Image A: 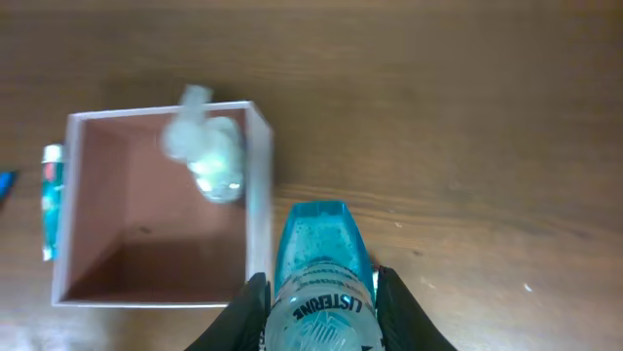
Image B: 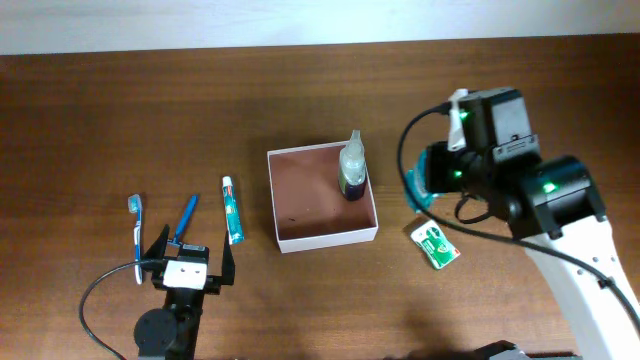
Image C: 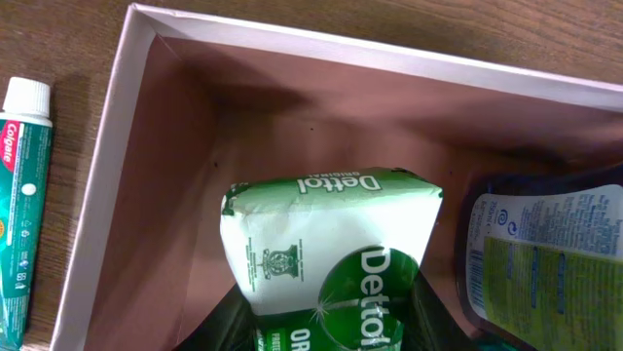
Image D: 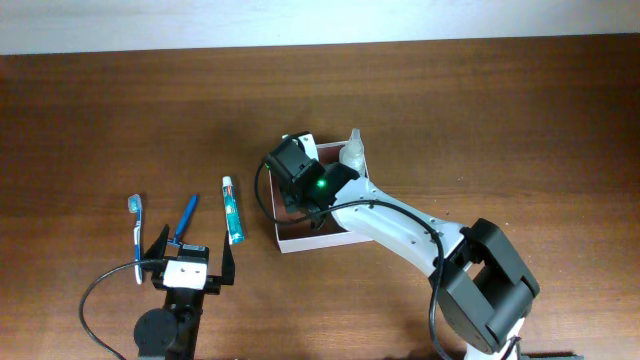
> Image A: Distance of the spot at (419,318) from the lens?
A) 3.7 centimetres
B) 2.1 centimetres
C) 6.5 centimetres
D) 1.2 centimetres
C) 6.5 centimetres
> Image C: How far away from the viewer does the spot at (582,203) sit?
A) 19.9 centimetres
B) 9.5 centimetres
B) 9.5 centimetres
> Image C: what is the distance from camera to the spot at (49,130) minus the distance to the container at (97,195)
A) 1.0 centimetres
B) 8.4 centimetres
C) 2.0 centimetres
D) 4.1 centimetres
B) 8.4 centimetres
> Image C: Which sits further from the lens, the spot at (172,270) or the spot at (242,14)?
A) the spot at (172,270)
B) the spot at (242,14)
B) the spot at (242,14)
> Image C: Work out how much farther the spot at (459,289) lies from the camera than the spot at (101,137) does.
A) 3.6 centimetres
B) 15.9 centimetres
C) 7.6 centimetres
C) 7.6 centimetres
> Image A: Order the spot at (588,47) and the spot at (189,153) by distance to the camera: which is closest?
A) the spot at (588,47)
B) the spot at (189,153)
B) the spot at (189,153)
